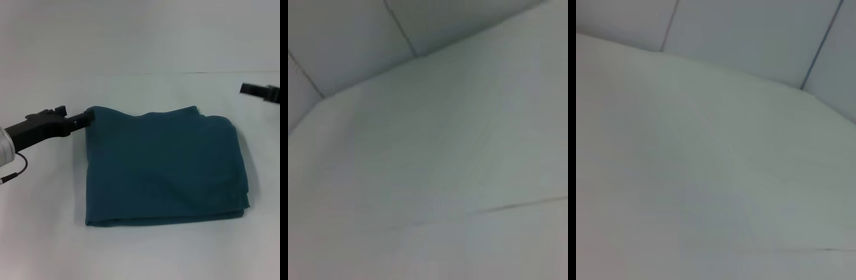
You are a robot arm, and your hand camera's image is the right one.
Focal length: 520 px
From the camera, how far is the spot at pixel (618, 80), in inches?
approx. 28.8 in
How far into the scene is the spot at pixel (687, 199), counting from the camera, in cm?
approx. 48.4 cm
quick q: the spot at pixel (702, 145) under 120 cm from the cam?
yes
